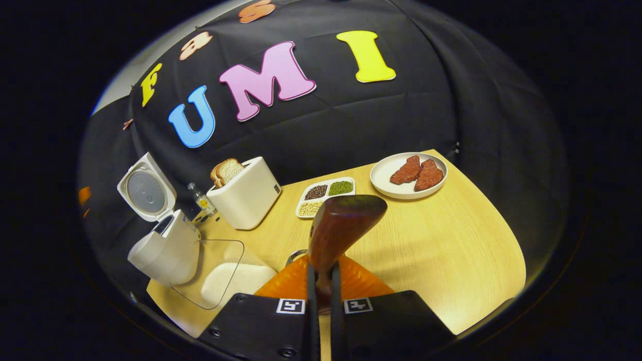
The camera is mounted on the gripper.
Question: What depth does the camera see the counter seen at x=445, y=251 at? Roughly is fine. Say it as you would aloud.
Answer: Seventeen centimetres

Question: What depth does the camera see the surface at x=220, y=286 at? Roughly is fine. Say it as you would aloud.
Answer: Twenty-four centimetres

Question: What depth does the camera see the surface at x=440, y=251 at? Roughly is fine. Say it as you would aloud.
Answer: Eighteen centimetres

